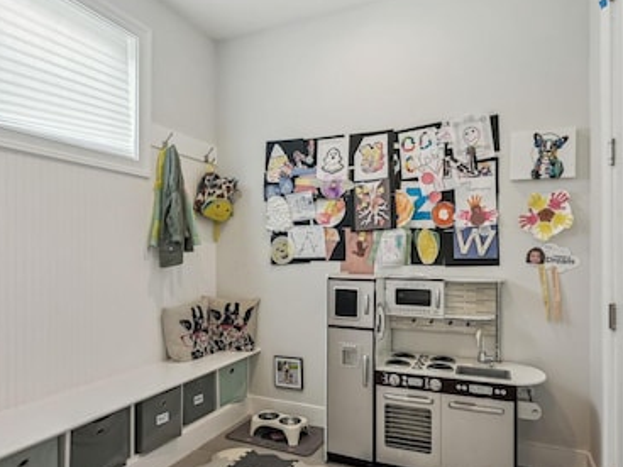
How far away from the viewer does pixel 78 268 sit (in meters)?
2.24

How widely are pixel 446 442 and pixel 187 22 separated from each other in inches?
131

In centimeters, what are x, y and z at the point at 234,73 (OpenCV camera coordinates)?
(-63, -128, 337)

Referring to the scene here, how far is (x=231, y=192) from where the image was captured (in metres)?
3.19

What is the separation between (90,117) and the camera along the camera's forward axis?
2403mm

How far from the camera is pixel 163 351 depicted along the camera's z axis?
109 inches

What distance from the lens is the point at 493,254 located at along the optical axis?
249 cm

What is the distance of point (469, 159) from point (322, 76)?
4.03 ft

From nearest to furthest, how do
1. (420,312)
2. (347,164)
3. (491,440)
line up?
(491,440)
(420,312)
(347,164)

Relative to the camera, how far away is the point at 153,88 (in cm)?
281

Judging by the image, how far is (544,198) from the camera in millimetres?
2387

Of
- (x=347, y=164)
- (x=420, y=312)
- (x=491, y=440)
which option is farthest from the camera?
(x=347, y=164)

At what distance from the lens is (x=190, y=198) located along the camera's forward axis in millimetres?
3038

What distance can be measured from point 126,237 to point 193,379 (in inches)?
39.0

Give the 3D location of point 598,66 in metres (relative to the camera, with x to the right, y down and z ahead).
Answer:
(1.37, -0.79, 2.04)

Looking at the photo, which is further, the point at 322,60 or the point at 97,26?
the point at 322,60

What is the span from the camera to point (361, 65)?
116 inches

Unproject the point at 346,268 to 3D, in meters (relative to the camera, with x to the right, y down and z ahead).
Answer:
(0.24, 0.25, 2.87)

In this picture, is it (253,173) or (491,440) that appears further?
(253,173)

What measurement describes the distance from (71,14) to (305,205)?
1792 millimetres

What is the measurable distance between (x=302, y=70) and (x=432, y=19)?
3.11ft

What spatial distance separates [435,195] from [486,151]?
15.2 inches
